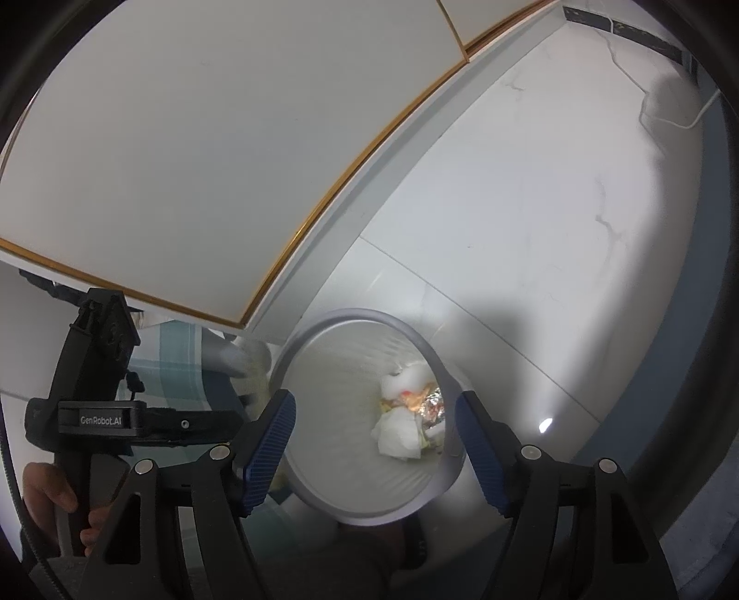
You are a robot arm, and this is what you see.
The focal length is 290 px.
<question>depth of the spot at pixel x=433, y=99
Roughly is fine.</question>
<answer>The camera is 42 centimeters from the spot at pixel x=433, y=99.</answer>
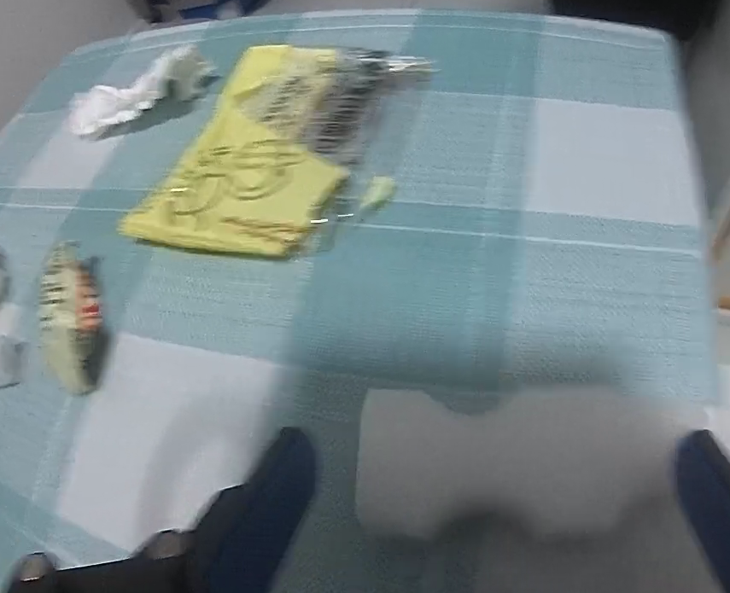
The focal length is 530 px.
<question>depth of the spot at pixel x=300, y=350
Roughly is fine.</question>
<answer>The camera is 16 centimeters from the spot at pixel x=300, y=350.</answer>
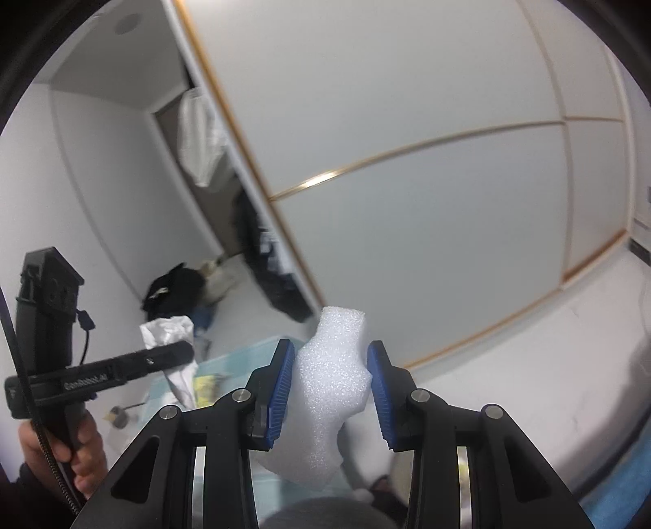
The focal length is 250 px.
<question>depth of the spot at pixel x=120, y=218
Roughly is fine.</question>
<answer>The camera is 128 centimeters from the spot at pixel x=120, y=218.</answer>
